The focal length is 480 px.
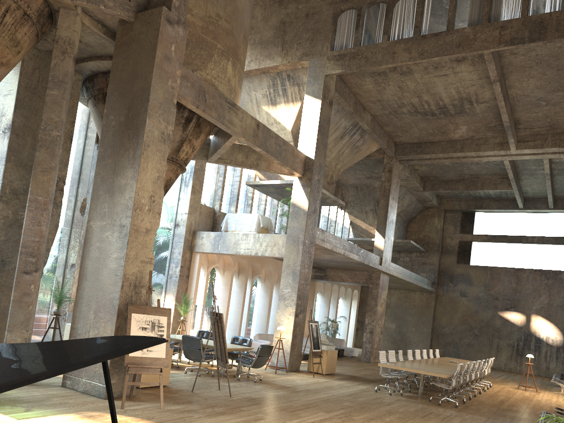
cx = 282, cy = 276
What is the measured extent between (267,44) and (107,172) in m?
9.61

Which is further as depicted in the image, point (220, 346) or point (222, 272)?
point (222, 272)

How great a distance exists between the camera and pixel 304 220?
14.1 metres

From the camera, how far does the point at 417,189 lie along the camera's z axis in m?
25.1

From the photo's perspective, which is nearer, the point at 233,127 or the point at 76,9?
the point at 76,9

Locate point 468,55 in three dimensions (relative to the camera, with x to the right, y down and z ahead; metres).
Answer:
(5.17, -6.12, 13.38)

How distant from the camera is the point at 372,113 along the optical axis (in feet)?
58.9

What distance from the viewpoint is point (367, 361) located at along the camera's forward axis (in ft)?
66.2

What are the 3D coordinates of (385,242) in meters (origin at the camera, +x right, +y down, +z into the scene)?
(4.41, -1.46, 20.56)

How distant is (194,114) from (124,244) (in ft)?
15.3

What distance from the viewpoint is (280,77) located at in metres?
15.8

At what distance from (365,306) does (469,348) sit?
645 centimetres

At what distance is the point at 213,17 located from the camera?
10.6 m

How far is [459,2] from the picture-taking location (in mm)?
17628

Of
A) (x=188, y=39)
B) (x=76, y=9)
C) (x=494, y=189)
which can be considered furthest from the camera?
(x=494, y=189)

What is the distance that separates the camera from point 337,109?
56.3 feet

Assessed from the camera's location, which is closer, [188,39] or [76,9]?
[76,9]

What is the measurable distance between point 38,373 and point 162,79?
786 centimetres

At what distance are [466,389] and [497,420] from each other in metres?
3.66

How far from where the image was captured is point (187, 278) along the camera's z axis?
16.6 m

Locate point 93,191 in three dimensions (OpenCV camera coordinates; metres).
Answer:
(-3.25, -1.46, 8.33)

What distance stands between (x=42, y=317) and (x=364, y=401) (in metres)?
34.7

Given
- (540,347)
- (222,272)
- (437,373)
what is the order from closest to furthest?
1. (437,373)
2. (222,272)
3. (540,347)
